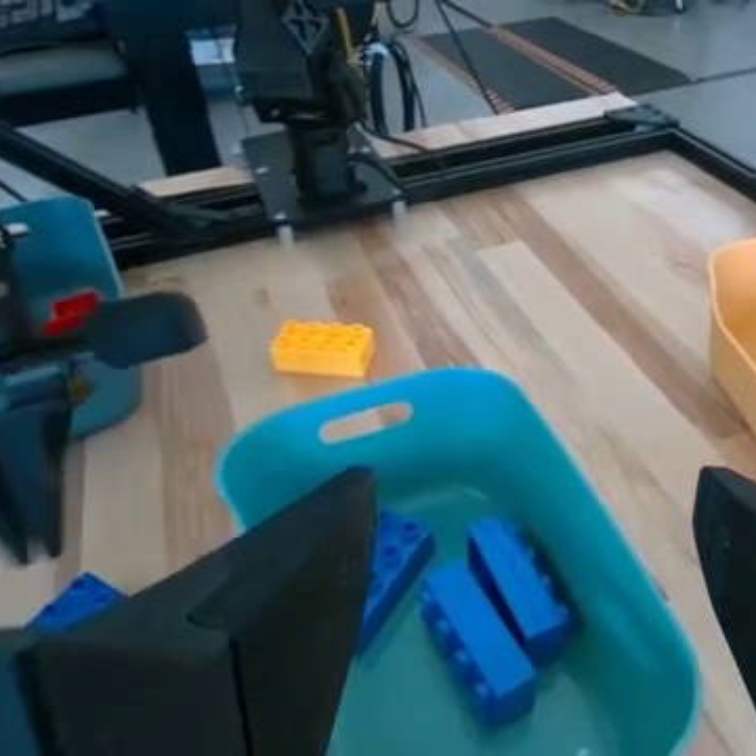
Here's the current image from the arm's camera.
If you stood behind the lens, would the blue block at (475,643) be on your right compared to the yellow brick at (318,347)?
Yes.
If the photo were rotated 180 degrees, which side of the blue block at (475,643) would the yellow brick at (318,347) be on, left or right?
Right.
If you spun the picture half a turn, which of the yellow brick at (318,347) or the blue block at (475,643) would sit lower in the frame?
The yellow brick.
